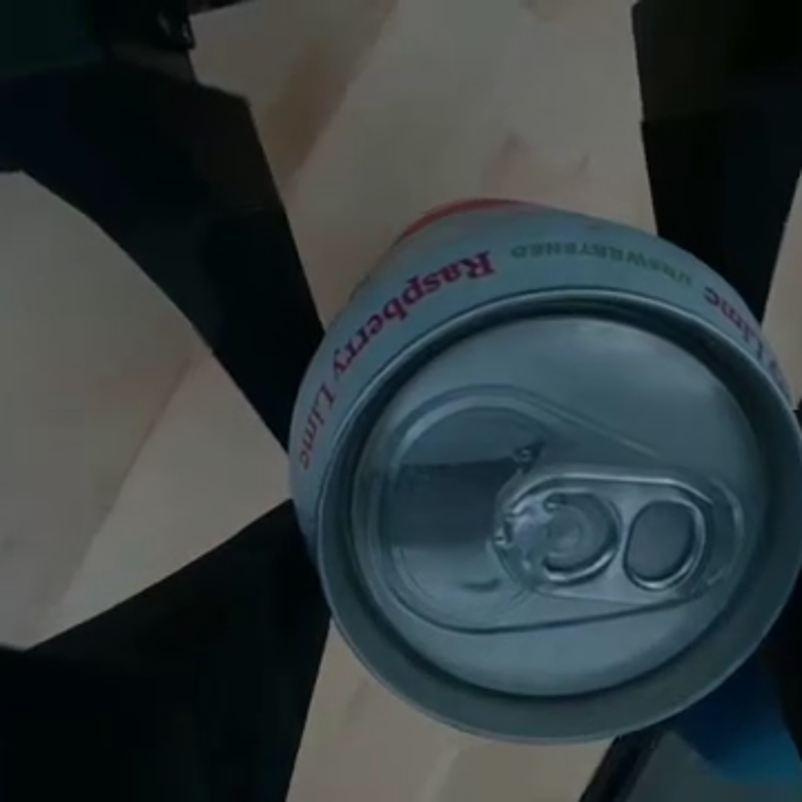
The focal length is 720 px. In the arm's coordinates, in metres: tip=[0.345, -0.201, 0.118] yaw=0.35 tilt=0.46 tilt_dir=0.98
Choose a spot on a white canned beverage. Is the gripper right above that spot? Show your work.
White canned beverage: at (553, 477)
Spot straight below the gripper: (548, 534)
Offset right in the image ≈ -0.012 m
Offset up in the image ≈ 0.013 m
Image right, in the arm's axes = (cos(yaw), sin(yaw)) = (cos(0.35), sin(0.35)) = (0.939, 0.343)
Image up, in the arm's axes = (-sin(yaw), cos(yaw)) = (-0.343, 0.939)
Move = offset right · image right + offset up · image up = -0.012 · (0.939, 0.343) + 0.013 · (-0.343, 0.939) = (-0.016, 0.008) m
Target = tip + move = (0.345, -0.201) + (-0.016, 0.008) = (0.329, -0.193) m
Length of the move = √((-0.016)² + 0.008²) = 0.018 m
Lined up (within 0.02 m)? 0.018 < 0.02, so yes
